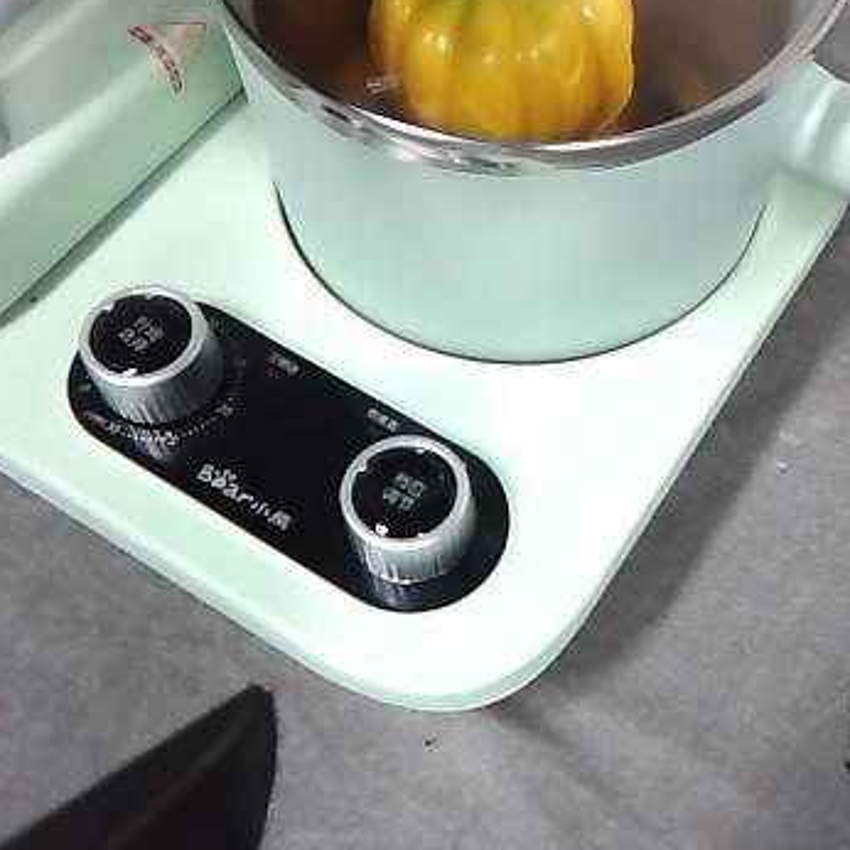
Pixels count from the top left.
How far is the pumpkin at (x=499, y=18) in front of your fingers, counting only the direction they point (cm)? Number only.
23.2
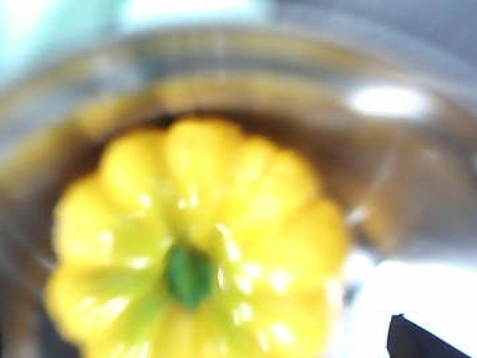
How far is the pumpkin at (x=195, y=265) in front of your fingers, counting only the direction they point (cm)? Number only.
2.0
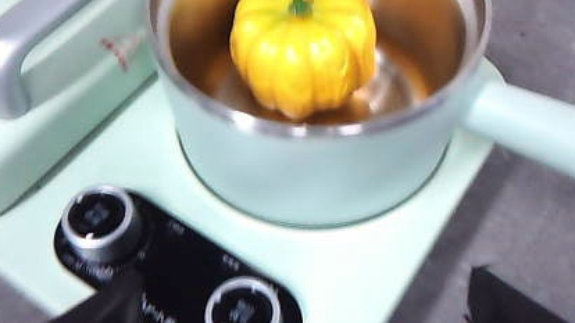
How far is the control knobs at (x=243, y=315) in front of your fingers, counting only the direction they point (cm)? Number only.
11.9
